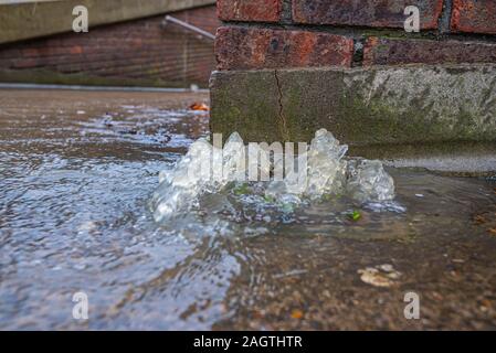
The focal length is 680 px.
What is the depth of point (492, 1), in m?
0.990
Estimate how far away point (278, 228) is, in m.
0.809
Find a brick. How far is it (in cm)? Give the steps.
Pixel: (280, 49)
Endpoints: (215, 47), (352, 50)
Span in the image = √((352 − 215)² + (50 − 47)²) = 137 px
Physical span ≈ 21.0 cm
Distance from the camera = focal length × physical span ÷ span in the image = 680 × 21.0 ÷ 137 = 104.2 cm
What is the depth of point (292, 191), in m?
0.891
